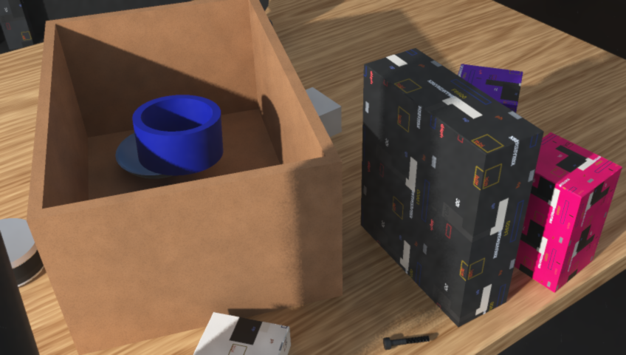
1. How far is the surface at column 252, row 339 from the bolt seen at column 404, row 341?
0.141 meters.
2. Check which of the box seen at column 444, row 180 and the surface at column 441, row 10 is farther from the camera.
The surface at column 441, row 10.
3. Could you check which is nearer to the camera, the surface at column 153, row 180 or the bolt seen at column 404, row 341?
The bolt seen at column 404, row 341.
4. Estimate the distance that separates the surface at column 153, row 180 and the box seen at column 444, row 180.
0.402 meters.
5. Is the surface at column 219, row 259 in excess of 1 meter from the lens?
No.
